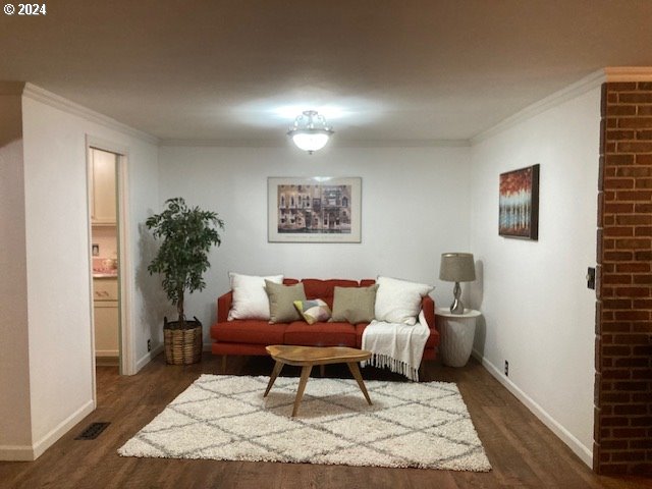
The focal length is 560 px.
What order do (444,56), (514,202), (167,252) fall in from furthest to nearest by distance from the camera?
1. (167,252)
2. (514,202)
3. (444,56)

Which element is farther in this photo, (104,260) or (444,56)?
(104,260)

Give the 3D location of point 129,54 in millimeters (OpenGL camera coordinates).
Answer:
(-958, 928, -2732)

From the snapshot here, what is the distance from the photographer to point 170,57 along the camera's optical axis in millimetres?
2789

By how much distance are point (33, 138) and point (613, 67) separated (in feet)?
11.3

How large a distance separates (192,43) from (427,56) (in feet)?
3.72

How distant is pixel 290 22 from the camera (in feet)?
7.45

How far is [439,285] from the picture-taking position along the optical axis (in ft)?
20.4

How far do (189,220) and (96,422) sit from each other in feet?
7.02

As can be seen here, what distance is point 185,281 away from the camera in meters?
5.59

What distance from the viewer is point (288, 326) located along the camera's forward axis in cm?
525

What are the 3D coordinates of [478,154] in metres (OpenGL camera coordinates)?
(1.60, 0.95, -5.87)

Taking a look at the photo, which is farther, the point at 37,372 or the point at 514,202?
the point at 514,202

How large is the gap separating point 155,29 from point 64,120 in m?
1.95

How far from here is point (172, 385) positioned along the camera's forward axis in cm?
491

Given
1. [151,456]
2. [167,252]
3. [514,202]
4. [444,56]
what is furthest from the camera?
[167,252]

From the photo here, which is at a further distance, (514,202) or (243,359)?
(243,359)

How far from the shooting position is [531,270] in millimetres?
4289

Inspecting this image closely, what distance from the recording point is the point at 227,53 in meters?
2.71

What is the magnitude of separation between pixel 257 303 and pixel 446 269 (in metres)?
1.90

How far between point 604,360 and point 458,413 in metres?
1.31

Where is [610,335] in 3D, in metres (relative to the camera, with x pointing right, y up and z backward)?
(1.62, -0.52, -3.19)

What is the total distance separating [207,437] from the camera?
146 inches
